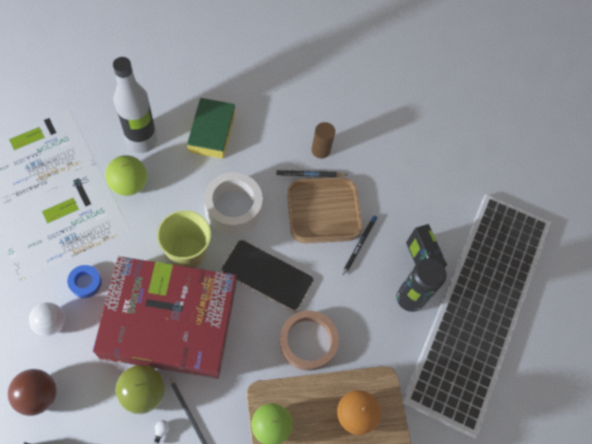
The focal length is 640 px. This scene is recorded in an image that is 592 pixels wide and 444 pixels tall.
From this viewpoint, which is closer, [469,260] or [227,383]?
[227,383]

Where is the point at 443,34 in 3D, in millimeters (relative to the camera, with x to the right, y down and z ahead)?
(318, -404, 1414)

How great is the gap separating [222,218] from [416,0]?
0.697 meters

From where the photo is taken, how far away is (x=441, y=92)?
4.425ft

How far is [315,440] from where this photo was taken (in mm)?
967

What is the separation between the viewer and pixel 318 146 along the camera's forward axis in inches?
48.27

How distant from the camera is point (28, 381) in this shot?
0.972 metres

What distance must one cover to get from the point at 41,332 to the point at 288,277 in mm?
429

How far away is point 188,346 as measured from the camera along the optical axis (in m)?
1.025

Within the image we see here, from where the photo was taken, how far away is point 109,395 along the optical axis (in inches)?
41.03

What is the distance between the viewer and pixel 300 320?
1.114 metres

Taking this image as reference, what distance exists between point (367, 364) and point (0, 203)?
0.727 meters

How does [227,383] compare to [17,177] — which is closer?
[227,383]

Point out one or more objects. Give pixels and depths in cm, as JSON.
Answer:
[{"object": "phone", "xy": [268, 275], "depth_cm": 114.3}, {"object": "box", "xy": [424, 245], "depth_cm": 112.4}]

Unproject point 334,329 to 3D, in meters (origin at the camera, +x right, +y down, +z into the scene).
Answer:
(0.065, 0.183, 1.095)

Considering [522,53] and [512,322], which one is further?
[522,53]

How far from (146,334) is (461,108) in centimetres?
77.5

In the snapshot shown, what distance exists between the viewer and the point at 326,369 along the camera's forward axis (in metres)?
1.090
